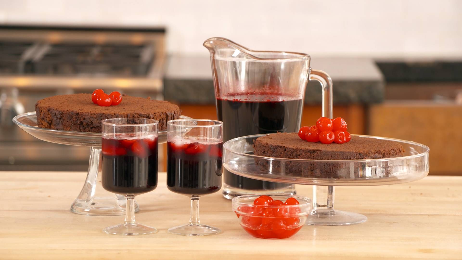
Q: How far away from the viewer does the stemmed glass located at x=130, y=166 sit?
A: 120.1 cm from the camera.
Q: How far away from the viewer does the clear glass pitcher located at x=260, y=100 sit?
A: 141.4 cm from the camera.
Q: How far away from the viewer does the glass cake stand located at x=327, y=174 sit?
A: 119.7 cm from the camera.
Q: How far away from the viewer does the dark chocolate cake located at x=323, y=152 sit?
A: 121.9 cm from the camera.
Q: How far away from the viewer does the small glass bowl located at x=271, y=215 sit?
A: 119.4 cm from the camera.
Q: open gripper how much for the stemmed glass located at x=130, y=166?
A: I'd estimate 7.2 cm.
